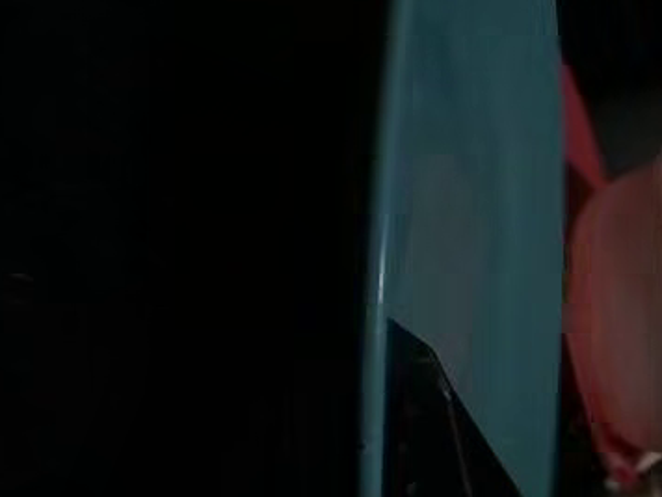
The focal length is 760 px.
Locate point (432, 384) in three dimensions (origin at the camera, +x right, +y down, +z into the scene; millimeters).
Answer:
(10, 14, 79)

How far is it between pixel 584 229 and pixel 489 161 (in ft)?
0.431

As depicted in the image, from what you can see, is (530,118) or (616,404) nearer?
(530,118)

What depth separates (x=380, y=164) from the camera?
0.235 feet

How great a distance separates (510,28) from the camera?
196 mm

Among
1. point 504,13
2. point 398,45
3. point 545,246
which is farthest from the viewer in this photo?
point 545,246

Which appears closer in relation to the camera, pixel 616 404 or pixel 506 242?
pixel 506 242

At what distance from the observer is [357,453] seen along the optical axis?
6.9 cm

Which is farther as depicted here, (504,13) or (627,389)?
(627,389)

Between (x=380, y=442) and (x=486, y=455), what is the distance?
0.059 feet

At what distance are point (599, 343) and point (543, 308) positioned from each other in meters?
0.071

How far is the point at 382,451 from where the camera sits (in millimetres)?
69

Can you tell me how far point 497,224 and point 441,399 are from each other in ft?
0.524

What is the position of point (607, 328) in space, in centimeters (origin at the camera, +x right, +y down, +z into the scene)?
(11.5, 3.3, 32.2)

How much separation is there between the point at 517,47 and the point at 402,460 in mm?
158

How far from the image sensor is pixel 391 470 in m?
0.071

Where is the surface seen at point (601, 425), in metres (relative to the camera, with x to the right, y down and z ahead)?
(0.126, 0.083, 0.360)

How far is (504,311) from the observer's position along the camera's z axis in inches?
9.63

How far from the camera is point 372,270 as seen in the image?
0.071 metres

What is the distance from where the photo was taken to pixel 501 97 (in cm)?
20.6

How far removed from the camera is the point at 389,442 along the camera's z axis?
73 millimetres

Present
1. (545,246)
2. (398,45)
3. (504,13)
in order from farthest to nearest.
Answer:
(545,246) → (504,13) → (398,45)
